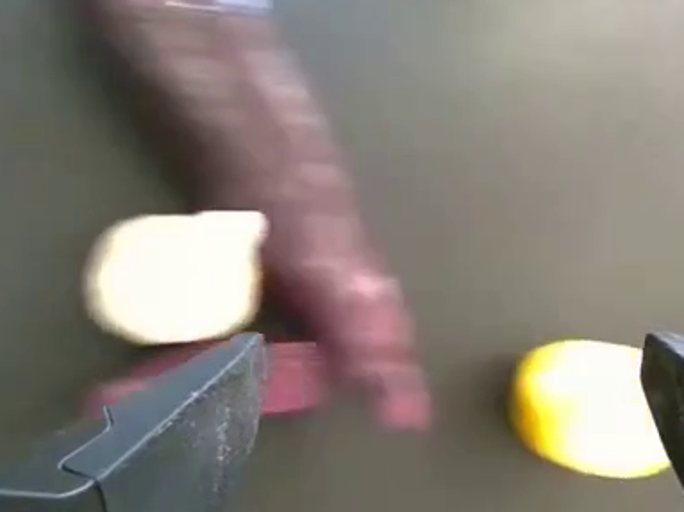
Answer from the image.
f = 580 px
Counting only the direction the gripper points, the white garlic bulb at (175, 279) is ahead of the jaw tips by 41 mm.
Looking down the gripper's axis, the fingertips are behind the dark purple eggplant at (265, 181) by 56 mm.
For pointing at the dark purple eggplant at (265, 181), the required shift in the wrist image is up.
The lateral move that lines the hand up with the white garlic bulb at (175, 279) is 72 mm to the left.
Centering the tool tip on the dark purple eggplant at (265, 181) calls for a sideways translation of 51 mm to the left.
